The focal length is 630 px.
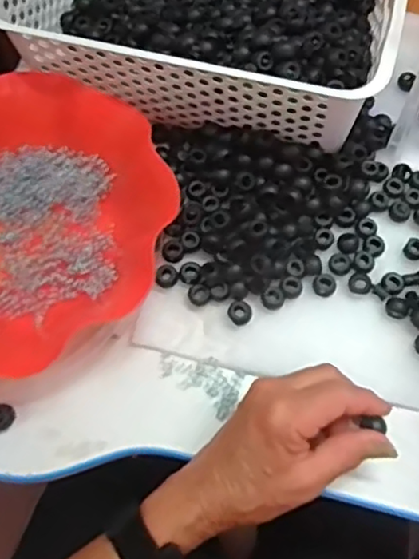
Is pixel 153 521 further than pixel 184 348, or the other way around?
pixel 184 348

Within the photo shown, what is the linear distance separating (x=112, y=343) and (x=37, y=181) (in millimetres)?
145

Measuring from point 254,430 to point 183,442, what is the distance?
0.278 feet

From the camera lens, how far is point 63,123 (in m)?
0.51

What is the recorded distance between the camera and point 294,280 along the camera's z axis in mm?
485

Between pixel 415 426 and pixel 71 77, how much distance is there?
0.37 metres

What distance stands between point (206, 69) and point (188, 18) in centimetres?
11.1

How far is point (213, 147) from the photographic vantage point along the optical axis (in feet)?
1.65

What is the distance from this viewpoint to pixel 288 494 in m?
0.40

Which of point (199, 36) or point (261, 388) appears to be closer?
point (261, 388)

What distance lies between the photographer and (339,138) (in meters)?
0.50

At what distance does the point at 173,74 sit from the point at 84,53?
0.226ft

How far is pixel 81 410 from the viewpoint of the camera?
477mm

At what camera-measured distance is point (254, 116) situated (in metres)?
0.48

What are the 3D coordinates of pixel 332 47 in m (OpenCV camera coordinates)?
(0.095, -0.180, 0.467)

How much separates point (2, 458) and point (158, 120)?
11.07 inches

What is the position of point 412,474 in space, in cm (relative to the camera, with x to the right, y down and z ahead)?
(14.4, 13.6, 46.3)

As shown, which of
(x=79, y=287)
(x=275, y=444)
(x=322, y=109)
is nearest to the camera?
(x=275, y=444)

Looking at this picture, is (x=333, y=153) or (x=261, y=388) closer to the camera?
(x=261, y=388)

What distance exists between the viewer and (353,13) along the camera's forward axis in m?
0.51

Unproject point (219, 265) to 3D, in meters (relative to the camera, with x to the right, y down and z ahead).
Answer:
(0.008, -0.012, 0.478)

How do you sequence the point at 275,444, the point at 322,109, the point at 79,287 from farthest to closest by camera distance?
the point at 79,287 > the point at 322,109 > the point at 275,444

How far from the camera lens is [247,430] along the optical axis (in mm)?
407
